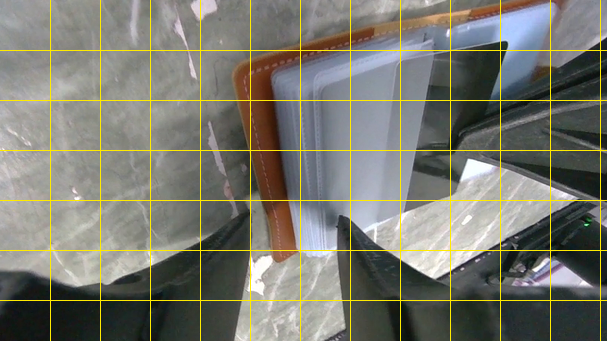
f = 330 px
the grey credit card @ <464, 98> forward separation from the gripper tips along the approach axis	42 millimeters.
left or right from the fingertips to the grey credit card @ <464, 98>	Right.
